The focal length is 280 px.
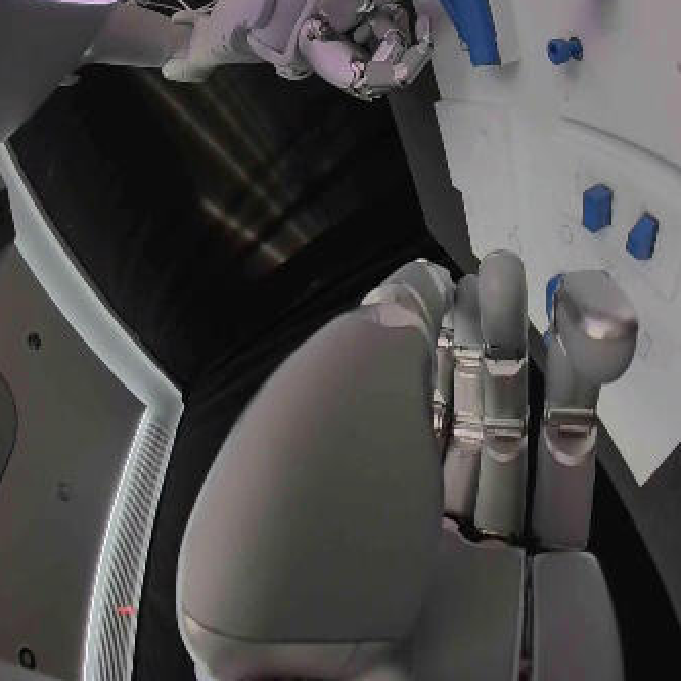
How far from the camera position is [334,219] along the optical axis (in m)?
1.147

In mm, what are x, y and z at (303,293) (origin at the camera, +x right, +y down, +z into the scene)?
(-182, -185, 1359)

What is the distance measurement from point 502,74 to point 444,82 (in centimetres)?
12.3

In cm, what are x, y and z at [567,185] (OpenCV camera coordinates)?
(17.0, -10.0, 15.4)

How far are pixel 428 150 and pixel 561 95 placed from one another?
1.242 feet

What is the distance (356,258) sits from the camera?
126.2cm

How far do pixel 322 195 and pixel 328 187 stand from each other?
0.039 meters

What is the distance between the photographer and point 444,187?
1.560 ft

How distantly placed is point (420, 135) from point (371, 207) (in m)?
0.669

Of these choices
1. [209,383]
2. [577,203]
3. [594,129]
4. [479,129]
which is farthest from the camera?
[209,383]

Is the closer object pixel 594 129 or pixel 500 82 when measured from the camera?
pixel 594 129

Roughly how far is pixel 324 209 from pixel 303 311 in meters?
0.394

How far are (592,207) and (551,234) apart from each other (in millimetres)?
98

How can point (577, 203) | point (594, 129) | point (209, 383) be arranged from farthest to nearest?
1. point (209, 383)
2. point (577, 203)
3. point (594, 129)

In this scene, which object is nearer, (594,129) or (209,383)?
(594,129)

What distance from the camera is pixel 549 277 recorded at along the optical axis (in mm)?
239

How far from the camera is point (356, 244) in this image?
4.001 feet

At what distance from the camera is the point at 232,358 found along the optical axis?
146.4 centimetres

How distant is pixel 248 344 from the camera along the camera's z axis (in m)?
1.452

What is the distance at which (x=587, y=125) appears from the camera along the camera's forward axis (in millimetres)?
110

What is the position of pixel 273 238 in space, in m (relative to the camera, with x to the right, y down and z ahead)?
(-0.298, -0.356, 1.173)

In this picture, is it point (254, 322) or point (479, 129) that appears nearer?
point (479, 129)

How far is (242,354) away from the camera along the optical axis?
1421 millimetres
